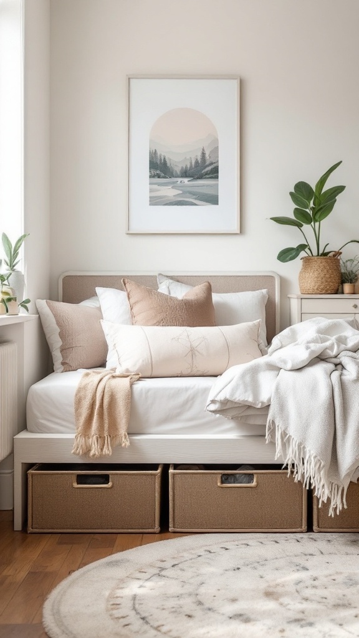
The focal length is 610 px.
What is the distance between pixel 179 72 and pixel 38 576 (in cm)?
272

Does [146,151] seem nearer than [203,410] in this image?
No

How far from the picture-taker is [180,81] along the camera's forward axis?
11.3 feet

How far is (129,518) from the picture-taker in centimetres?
240

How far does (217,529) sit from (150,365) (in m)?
0.73

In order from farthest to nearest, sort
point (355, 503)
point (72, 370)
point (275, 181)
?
point (275, 181) → point (72, 370) → point (355, 503)

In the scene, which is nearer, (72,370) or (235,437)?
(235,437)

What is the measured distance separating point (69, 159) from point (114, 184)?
0.29m

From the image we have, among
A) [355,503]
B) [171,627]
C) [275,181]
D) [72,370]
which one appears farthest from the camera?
[275,181]

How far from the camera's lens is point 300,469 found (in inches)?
88.4

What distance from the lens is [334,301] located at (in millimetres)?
3219

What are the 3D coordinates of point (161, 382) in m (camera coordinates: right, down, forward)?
(-0.07, 0.27, 2.55)

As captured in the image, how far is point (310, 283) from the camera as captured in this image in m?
3.29

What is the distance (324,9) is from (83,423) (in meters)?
2.69

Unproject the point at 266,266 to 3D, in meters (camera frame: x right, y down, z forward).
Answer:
(0.50, -0.30, 3.52)

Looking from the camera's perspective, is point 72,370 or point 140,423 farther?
point 72,370

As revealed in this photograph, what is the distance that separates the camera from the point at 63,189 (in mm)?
3469

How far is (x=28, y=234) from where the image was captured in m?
2.80

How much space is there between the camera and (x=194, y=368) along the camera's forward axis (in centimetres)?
270

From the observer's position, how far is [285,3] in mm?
3451

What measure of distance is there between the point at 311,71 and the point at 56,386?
232 centimetres

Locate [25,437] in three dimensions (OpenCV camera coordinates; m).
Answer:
(-0.63, 0.48, 2.46)

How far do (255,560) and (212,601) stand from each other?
36 centimetres
